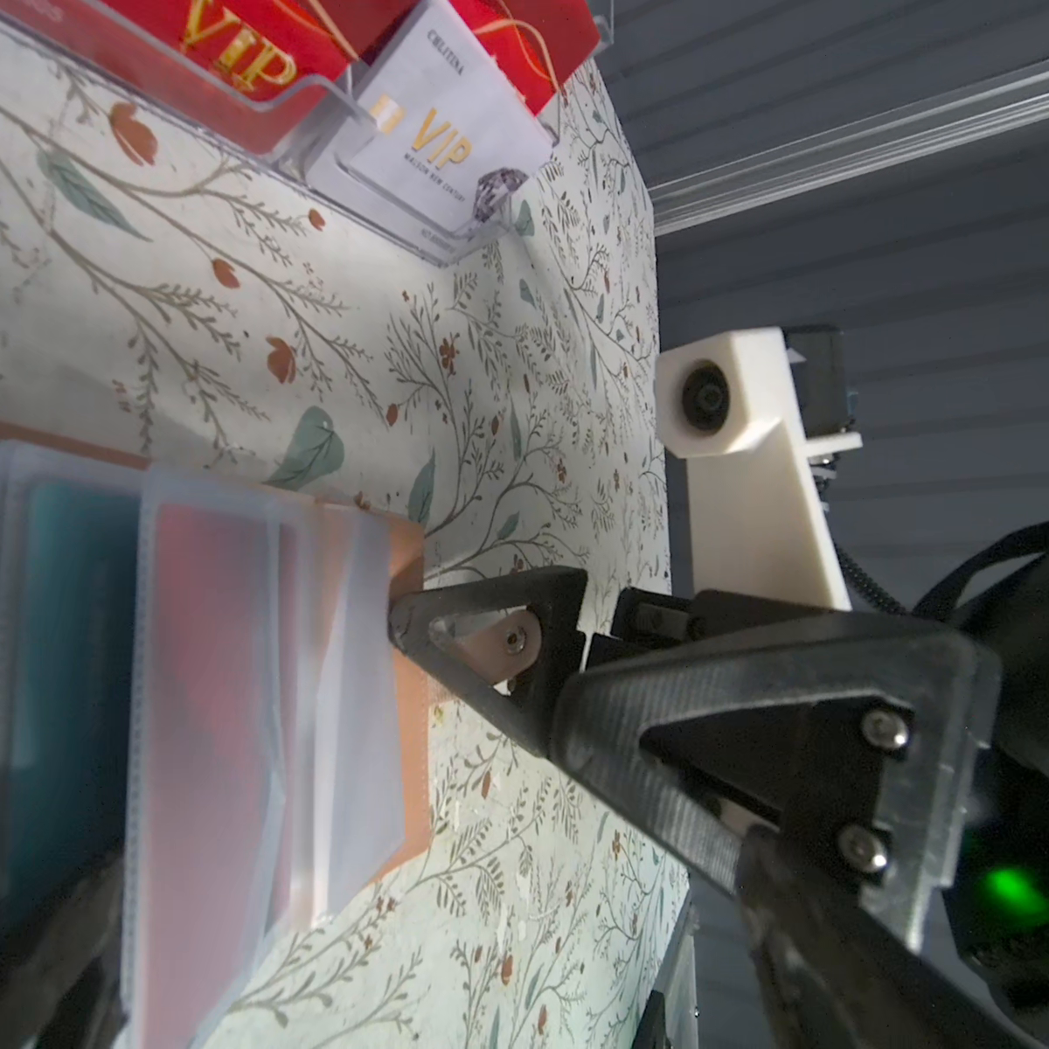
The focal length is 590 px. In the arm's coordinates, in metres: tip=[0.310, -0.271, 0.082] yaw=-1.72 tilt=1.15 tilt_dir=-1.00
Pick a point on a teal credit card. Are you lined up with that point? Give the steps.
Teal credit card: at (74, 636)
Spot straight below the gripper: (241, 824)
Error right in the picture ≈ -0.031 m
Error up in the picture ≈ 0.034 m
Picture right, in the arm's axes = (cos(yaw), sin(yaw)) = (cos(-1.72), sin(-1.72)) = (-0.149, -0.989)
Picture up, in the arm's axes = (-sin(yaw), cos(yaw)) = (0.989, -0.149)
Move = error right × picture right + error up × picture up = -0.031 × (-0.149, -0.989) + 0.034 × (0.989, -0.149) = (0.038, 0.026) m
New position = tip + move = (0.310, -0.271) + (0.038, 0.026) = (0.348, -0.245) m
Length of the move = √(0.038² + 0.026²) = 0.046 m
Lined up (within 0.02 m)? 0.046 ≥ 0.02, so no
